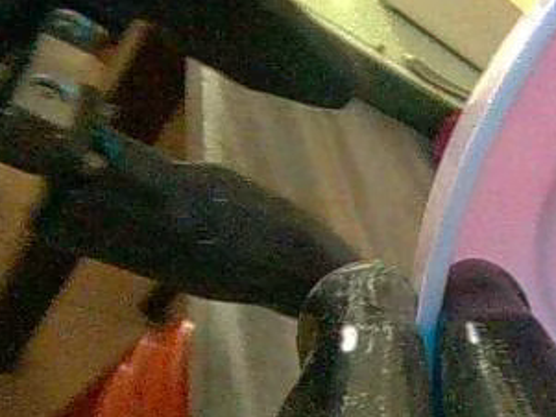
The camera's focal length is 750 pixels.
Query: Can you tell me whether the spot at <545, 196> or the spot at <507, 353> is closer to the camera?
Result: the spot at <507, 353>
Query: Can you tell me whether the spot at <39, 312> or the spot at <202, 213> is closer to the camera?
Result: the spot at <202, 213>
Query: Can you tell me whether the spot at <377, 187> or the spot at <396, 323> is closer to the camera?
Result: the spot at <396, 323>
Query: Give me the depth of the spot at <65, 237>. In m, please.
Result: 0.15 m
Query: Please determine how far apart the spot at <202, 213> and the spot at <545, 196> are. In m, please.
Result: 0.07 m
